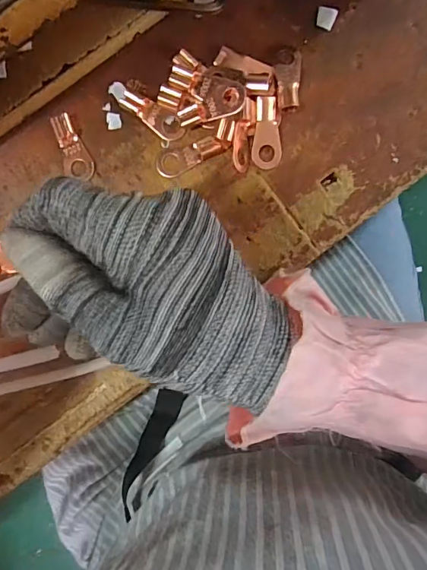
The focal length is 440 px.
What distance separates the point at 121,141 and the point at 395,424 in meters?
0.217

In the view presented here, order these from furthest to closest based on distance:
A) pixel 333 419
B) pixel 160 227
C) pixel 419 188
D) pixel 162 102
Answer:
1. pixel 419 188
2. pixel 162 102
3. pixel 333 419
4. pixel 160 227

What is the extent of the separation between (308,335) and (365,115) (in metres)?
0.168

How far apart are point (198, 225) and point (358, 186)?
0.512ft

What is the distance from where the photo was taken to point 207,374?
0.162m

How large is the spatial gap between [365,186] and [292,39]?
0.327 ft

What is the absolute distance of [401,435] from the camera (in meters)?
0.182

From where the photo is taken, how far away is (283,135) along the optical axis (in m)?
0.272

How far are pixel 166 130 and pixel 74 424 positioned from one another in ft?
0.635

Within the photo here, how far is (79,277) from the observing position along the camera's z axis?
6.22 inches

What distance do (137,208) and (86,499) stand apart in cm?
34.2

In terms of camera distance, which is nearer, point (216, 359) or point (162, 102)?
point (216, 359)

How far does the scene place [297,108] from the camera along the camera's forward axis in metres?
0.267

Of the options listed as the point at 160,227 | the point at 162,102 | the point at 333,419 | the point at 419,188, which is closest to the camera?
the point at 160,227

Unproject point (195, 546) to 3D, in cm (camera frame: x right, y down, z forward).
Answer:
(-0.9, 12.5, 21.1)

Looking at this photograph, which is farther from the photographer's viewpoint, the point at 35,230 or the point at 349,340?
the point at 349,340

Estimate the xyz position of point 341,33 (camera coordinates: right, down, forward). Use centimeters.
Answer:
(7.8, -15.3, 26.9)

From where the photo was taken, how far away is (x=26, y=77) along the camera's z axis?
26.0cm

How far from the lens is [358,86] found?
0.271 metres

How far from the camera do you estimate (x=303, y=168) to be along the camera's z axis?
0.896ft

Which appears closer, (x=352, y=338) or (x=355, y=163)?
(x=352, y=338)

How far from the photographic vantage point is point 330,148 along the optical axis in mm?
272

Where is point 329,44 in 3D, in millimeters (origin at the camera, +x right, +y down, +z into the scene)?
(71, -147, 270)
